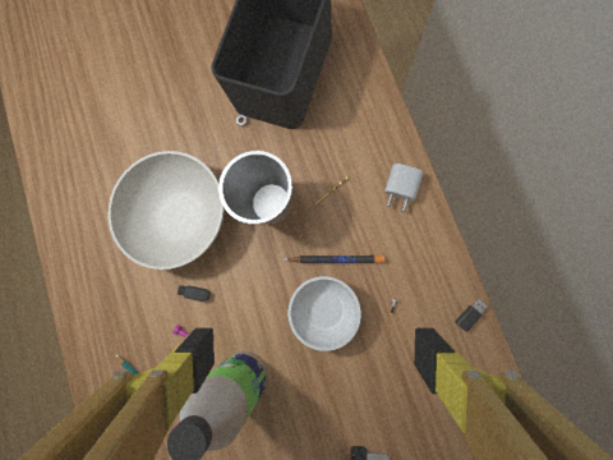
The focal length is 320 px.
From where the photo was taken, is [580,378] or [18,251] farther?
[18,251]

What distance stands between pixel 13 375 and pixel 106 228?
1.48 m

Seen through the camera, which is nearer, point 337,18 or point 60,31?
point 337,18

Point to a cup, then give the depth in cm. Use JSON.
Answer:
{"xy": [257, 188], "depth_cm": 41.0}

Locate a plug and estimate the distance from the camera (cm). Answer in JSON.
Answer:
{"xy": [194, 293], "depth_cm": 40.0}

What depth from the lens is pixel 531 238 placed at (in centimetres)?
79.5

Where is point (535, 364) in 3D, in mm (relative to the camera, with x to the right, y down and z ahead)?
(716, 420, 1000)

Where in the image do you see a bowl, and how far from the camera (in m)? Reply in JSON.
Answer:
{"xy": [325, 313], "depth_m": 0.390}

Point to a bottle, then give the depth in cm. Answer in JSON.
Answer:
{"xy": [219, 406], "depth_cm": 27.1}

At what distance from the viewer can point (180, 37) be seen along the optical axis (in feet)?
1.50

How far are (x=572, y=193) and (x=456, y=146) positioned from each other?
425mm

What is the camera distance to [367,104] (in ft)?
1.38

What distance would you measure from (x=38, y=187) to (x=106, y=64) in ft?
0.65

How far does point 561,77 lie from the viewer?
55.7 cm

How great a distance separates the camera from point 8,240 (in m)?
1.44

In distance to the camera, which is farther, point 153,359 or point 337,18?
point 337,18

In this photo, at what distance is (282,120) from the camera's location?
405 mm

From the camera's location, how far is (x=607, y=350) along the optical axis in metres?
0.68

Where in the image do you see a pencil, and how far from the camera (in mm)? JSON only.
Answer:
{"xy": [337, 260], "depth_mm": 391}

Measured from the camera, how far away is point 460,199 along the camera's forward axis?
1105 mm

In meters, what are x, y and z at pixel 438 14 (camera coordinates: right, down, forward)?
(0.349, -0.566, 0.846)

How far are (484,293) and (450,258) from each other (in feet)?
0.18

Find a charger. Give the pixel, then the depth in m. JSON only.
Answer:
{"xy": [402, 183], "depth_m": 0.382}
